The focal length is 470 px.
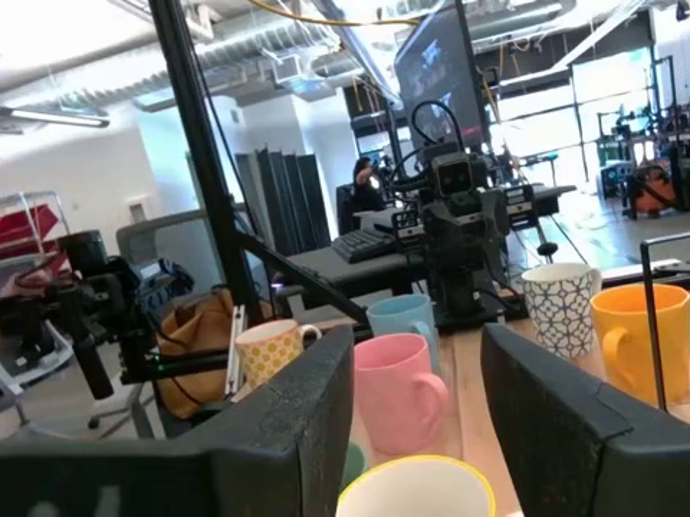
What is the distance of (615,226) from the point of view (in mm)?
4415

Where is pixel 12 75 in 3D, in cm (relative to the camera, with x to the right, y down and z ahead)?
(-271.1, -150.1, 398.2)

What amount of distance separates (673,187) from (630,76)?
1.28 meters

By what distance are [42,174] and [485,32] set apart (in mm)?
4389

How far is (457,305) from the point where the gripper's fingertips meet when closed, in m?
0.67

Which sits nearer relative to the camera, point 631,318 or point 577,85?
point 631,318

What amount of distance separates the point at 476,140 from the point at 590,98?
456.3cm

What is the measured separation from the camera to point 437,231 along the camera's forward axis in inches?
22.88

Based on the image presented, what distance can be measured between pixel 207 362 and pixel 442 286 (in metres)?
0.45

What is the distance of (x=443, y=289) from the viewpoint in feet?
2.49

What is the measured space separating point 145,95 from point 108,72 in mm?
354

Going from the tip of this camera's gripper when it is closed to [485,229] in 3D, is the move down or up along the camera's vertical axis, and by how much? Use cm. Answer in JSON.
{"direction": "up", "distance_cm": 5.6}

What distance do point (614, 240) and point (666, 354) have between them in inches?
162.87

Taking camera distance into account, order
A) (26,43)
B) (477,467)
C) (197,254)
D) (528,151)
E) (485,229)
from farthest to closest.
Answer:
(528,151) → (26,43) → (197,254) → (485,229) → (477,467)

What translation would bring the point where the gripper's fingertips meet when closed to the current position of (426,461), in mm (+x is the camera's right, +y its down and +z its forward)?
(29, 100, 159)

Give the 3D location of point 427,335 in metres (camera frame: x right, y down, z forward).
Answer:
(0.107, 0.099, 0.588)

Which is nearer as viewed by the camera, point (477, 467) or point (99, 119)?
point (477, 467)

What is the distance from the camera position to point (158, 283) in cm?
101.1

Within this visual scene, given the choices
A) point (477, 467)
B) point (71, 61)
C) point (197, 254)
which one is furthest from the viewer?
point (71, 61)

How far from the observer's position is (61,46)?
12.613ft

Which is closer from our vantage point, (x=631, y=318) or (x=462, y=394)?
(x=631, y=318)

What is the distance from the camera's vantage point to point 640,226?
14.006 feet

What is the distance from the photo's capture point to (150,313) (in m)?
0.93

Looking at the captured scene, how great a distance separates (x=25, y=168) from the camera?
431.1 centimetres

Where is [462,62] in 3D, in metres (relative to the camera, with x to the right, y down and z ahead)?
(0.266, -0.444, 1.027)

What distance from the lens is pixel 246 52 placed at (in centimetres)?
427.4

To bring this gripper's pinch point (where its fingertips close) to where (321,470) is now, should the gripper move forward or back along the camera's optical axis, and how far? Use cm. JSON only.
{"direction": "back", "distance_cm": 3.9}
